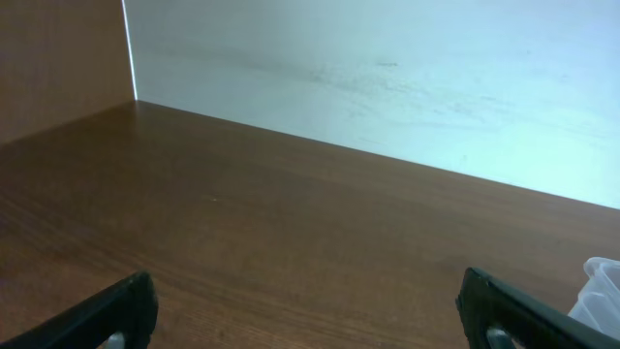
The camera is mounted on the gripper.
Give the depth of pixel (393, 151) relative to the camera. roughly 62.1 centimetres
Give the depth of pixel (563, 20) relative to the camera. roughly 46.3 centimetres
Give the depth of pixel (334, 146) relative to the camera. roughly 63.3 centimetres
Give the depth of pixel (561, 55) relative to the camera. roughly 48.2 centimetres
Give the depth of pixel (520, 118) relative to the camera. roughly 53.6 centimetres
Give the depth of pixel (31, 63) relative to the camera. roughly 51.3 centimetres
